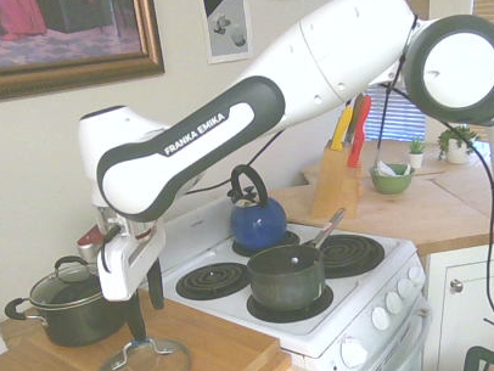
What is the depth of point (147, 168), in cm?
57.4
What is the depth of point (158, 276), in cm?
84.7
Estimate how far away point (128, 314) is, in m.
0.76
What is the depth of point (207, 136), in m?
0.56
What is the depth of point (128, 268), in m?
0.70
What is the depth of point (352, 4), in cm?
53.4
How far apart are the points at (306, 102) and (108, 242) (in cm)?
33.0
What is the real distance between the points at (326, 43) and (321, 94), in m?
0.06
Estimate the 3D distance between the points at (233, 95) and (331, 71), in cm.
11.4
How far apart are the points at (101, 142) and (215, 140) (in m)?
0.20
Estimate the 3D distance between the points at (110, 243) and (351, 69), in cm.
39.5
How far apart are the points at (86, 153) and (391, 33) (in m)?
0.43
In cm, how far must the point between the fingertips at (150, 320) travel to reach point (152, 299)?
4.4
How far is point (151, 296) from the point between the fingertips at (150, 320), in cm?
4.7
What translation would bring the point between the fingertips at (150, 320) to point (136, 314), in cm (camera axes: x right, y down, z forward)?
-0.2, -2.1, -6.9
